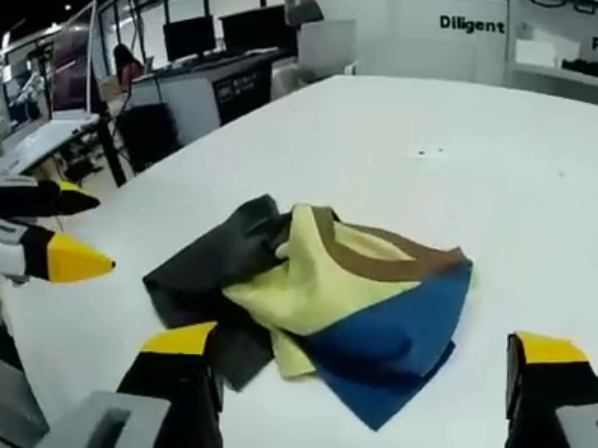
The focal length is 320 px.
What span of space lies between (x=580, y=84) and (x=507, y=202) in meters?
2.323

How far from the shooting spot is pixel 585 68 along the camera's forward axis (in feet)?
3.969

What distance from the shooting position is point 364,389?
7.83 inches

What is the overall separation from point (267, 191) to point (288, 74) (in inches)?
80.55

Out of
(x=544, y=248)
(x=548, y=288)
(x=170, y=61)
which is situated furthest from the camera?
(x=170, y=61)

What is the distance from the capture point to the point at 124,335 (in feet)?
0.883

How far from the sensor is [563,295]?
0.211 meters

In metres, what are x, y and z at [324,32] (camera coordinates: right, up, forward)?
(0.142, 1.408, 2.058)

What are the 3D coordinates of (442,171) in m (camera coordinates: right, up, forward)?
(0.203, 0.073, 0.416)

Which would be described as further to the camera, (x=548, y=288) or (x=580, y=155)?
(x=580, y=155)

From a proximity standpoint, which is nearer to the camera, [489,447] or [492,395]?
[489,447]

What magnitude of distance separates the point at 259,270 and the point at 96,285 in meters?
0.234

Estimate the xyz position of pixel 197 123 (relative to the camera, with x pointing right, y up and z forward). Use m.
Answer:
(-0.773, 0.714, 2.204)

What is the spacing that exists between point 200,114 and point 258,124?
5.452 feet

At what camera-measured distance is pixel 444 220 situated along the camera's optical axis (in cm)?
33.3

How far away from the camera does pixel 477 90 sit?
2.520 ft

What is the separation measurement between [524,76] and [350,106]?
6.533ft

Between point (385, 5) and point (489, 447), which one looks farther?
point (385, 5)

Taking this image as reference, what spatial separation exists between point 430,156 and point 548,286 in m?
0.292

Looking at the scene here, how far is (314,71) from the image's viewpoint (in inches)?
88.20

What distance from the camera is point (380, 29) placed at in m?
2.060

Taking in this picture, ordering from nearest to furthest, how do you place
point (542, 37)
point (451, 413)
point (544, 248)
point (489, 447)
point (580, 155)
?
point (489, 447) → point (451, 413) → point (544, 248) → point (580, 155) → point (542, 37)

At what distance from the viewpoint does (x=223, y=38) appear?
3418 mm
